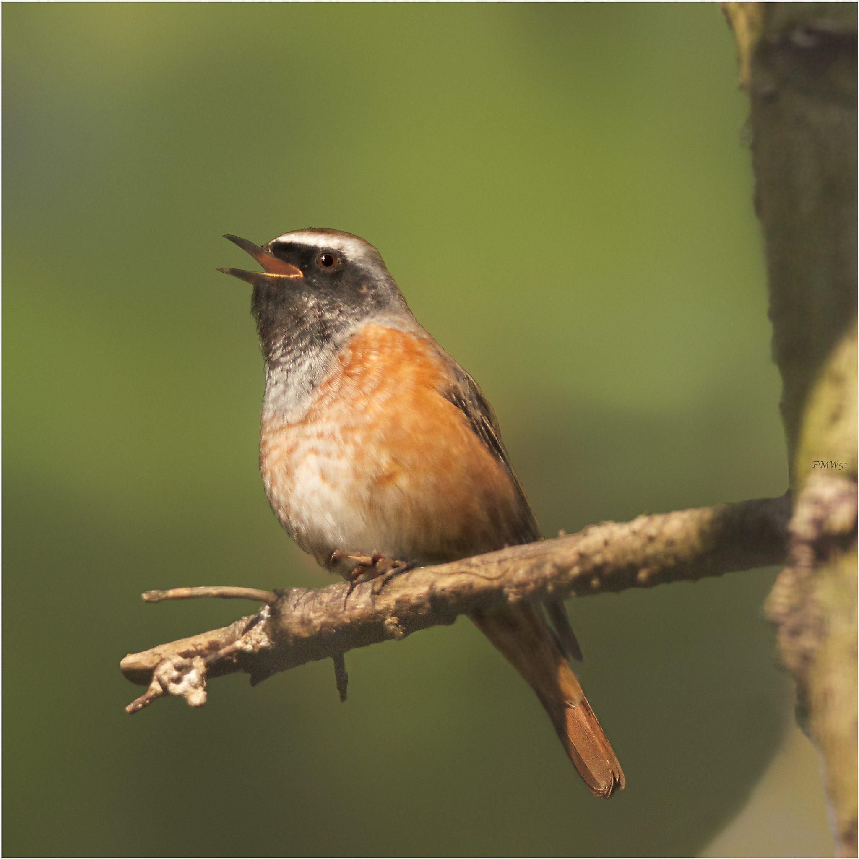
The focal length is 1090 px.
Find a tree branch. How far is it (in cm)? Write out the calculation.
Position in the image: (460, 593)
Edges: (120, 665), (785, 521)
Size in pixels = sqrt((785 - 120)^2 + (665 - 521)^2) = 680 px
Physical size ≈ 11.9 cm
Depth = focal length * physical size / size in pixels = 1090 * 11.9 / 680 = 19.1 cm
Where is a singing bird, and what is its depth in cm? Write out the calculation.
Position in the image: (399, 456)
Edges: (235, 237), (609, 795)
Size in pixels = sqrt((609 - 235)^2 + (795 - 237)^2) = 672 px
Physical size ≈ 14.0 cm
Depth = focal length * physical size / size in pixels = 1090 * 14.0 / 672 = 22.7 cm
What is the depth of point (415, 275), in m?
0.268
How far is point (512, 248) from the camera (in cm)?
27.0
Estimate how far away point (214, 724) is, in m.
0.260
